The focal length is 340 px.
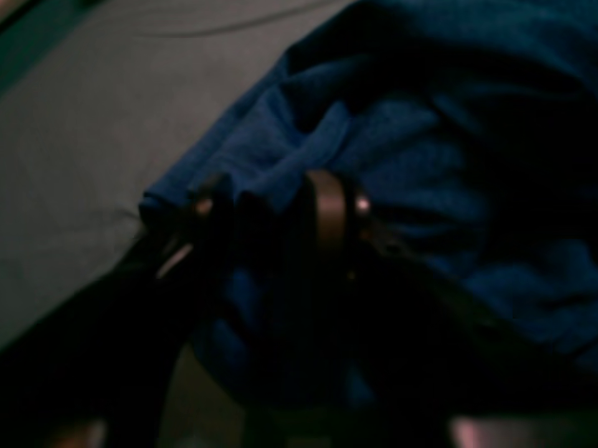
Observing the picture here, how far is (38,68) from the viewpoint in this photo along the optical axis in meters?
0.202

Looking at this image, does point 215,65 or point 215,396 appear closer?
point 215,396

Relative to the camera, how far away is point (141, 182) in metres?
0.168

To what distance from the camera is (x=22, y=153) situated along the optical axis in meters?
0.189

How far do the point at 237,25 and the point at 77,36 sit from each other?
0.107 m

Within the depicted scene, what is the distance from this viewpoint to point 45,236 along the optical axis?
0.173m

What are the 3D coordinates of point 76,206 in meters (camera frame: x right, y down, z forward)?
(-0.118, -0.010, 0.173)

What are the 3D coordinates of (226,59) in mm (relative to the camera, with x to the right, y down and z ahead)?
(-38, -85, 173)

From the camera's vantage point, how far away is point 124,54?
0.618 ft

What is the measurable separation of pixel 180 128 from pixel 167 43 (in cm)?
5.4

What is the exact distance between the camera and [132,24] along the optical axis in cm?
19.2

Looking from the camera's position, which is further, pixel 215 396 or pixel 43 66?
pixel 43 66

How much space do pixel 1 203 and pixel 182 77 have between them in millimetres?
128

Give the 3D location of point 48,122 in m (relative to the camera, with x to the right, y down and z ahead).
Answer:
(-0.147, -0.059, 0.190)

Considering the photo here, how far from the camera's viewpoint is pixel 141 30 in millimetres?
189

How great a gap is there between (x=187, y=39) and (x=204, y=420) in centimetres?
18.8

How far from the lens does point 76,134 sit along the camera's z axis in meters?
0.183

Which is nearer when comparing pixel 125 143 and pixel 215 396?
pixel 215 396

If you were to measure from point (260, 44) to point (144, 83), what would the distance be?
2.65 inches

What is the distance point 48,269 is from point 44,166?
0.060 m

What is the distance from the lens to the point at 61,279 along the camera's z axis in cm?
16.5
